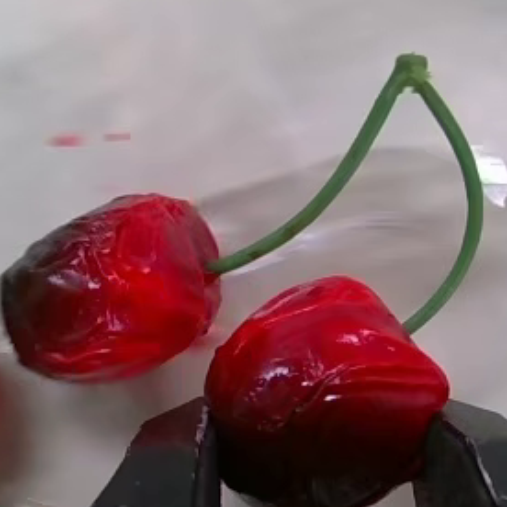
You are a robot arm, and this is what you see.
the red cherry seen at (114, 292)_width: 0.022 m
the red cherry seen at (114, 292) max extent: 0.031 m
